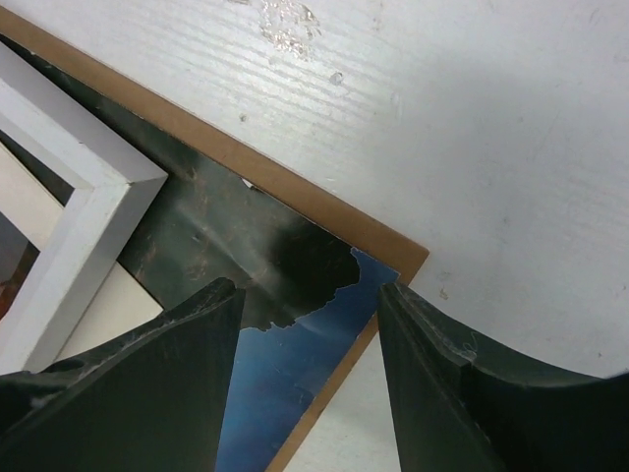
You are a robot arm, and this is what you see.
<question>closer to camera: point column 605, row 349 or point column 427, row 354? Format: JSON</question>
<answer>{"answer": "point column 427, row 354"}</answer>
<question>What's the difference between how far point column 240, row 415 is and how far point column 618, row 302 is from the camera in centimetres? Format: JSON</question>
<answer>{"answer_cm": 4.1}</answer>
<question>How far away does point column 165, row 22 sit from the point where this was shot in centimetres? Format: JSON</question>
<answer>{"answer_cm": 15.7}</answer>
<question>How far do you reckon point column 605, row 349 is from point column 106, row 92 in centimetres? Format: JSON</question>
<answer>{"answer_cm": 21.8}</answer>
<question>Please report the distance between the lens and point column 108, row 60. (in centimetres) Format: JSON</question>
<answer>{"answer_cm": 16.4}</answer>
